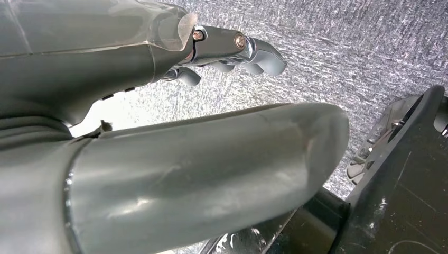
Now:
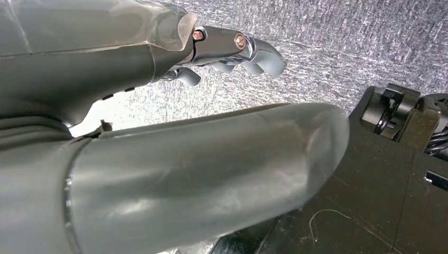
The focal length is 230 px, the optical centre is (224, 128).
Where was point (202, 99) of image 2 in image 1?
[216, 91]
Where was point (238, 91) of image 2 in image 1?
[254, 86]
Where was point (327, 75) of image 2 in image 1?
[354, 76]
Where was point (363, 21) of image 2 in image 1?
[401, 20]
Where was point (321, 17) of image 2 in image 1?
[354, 13]
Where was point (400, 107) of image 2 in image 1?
out of view
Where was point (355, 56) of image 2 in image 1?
[387, 58]
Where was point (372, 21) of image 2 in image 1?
[413, 21]
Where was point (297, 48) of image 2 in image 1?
[323, 44]
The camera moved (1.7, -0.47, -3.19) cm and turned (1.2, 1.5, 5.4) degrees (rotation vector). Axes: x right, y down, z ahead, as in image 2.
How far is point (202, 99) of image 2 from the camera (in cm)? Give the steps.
Match in image 1: (216, 91)
Lens distortion: small
Corrected for the turn = (216, 91) rotated by (-1.2, -1.5, -5.4) degrees = (207, 97)
Shift in x = 207 - 202 = 5 px, too small to triangulate
Depth by eye ≈ 84.0 cm
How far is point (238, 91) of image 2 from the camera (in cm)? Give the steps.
Match in image 1: (254, 86)
Lens distortion: small
Corrected for the turn = (254, 86) rotated by (-1.2, -1.5, -5.4) degrees = (244, 89)
Shift in x = 244 - 238 = 6 px, too small to triangulate
Depth by eye ≈ 75.0 cm
